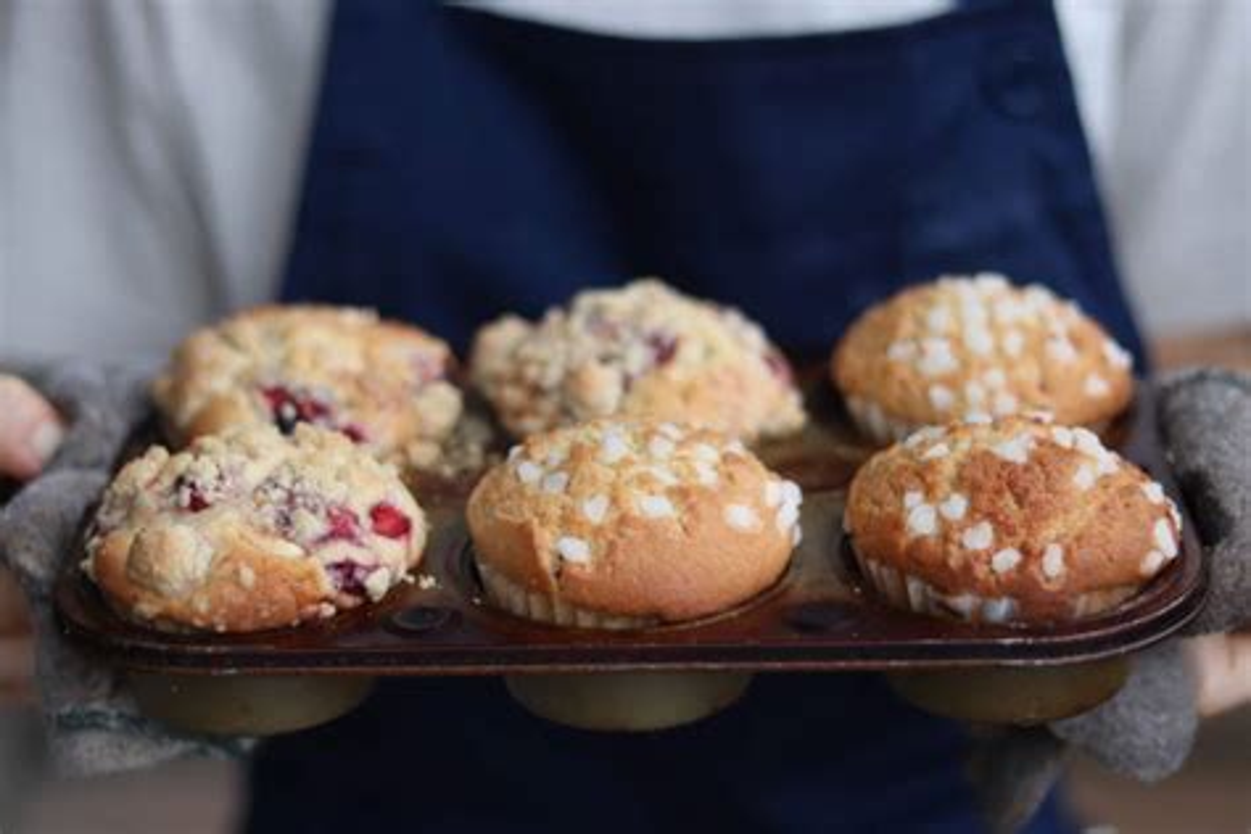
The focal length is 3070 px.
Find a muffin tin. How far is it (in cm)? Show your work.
Pixel: (729, 640)
Opposite edges: (80, 640), (1196, 592)
Apparent size = sqrt((1196 - 80)^2 + (640 - 592)^2) = 1117 px
Actual size ≈ 26.4 cm
Distance from the camera = focal length * actual size / apparent size = 3070 * 26.4 / 1117 = 72.6 cm
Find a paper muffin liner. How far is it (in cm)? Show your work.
Pixel: (972, 603)
Opposite edges: (861, 574), (1133, 595)
Apparent size = sqrt((1133 - 861)^2 + (595 - 574)^2) = 273 px
Actual size ≈ 6.6 cm
Distance from the camera = focal length * actual size / apparent size = 3070 * 6.6 / 273 = 74.2 cm
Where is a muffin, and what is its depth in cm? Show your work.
Pixel: (1009, 523)
Opposite edges: (845, 515), (1181, 529)
Apparent size = sqrt((1181 - 845)^2 + (529 - 515)^2) = 336 px
Actual size ≈ 8.1 cm
Distance from the camera = focal length * actual size / apparent size = 3070 * 8.1 / 336 = 74.0 cm
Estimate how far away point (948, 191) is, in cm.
92.9
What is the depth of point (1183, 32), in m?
0.96
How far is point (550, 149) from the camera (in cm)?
92.8
